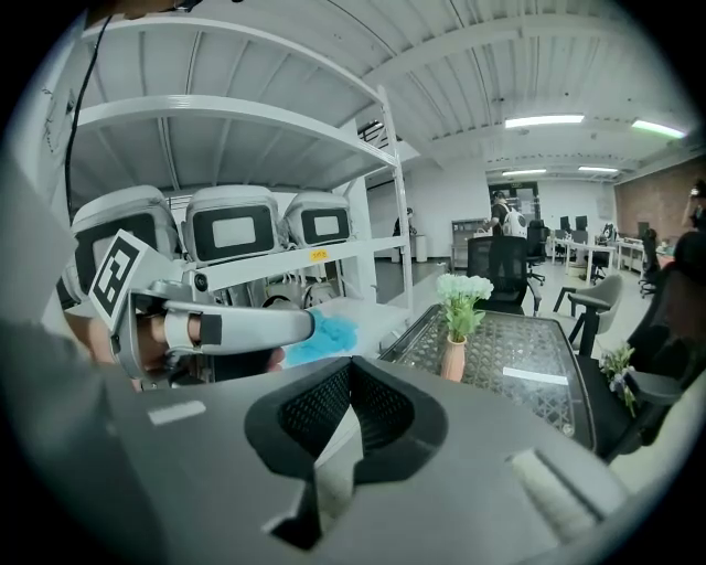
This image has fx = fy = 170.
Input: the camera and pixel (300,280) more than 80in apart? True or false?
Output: true
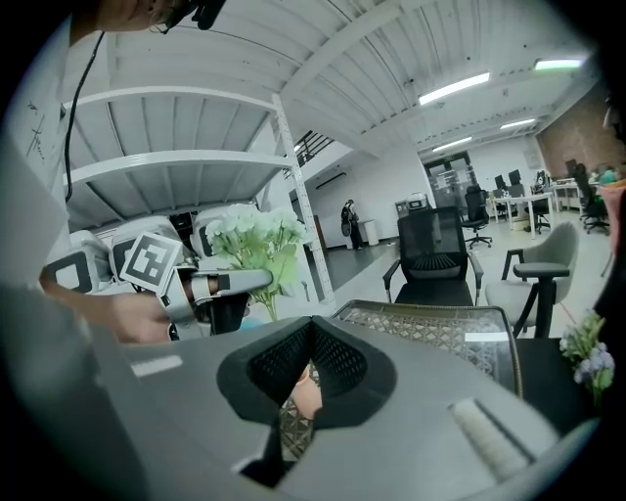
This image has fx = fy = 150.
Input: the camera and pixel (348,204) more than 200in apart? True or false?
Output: false
